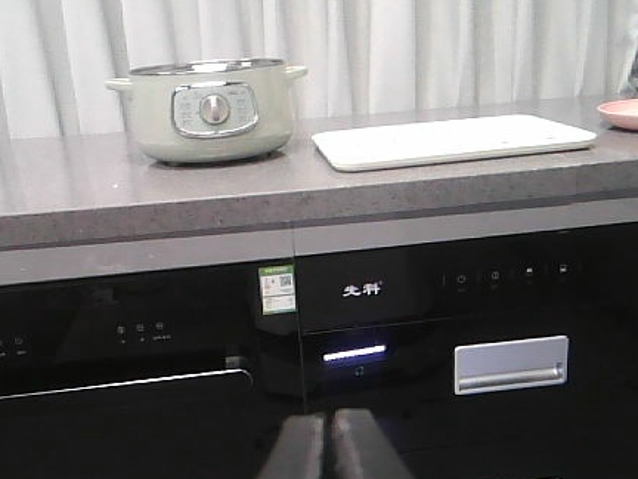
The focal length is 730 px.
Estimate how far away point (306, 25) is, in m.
1.46
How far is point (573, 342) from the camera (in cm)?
102.7
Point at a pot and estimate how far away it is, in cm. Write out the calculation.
Position in the image: (210, 110)
Edges: (130, 115), (291, 107)
Apparent size = √((291 - 130)² + (115 - 107)²) = 161 px
Real size ≈ 23.6 cm
Depth = focal length × real size / apparent size = 730 × 23.6 / 161 = 107.0 cm
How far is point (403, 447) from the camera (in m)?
1.05
